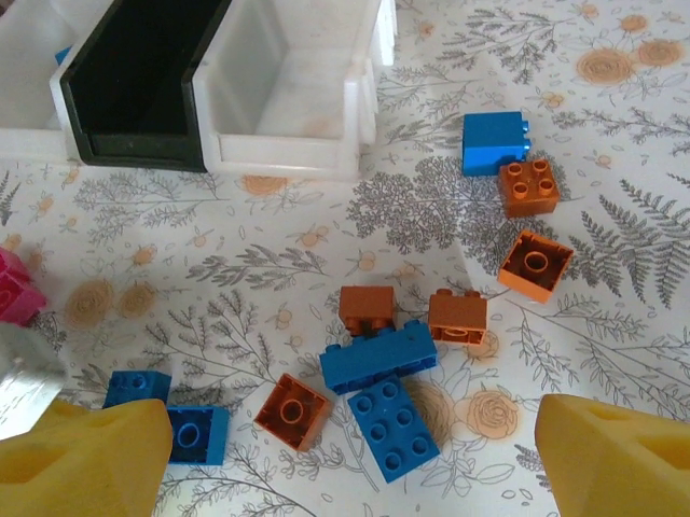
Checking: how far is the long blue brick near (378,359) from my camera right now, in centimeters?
23.1

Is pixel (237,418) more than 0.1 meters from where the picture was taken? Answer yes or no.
Yes

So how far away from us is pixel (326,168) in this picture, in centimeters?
29.5

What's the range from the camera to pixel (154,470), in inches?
3.5

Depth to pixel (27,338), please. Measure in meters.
0.180

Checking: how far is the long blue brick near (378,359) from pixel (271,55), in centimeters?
29.3

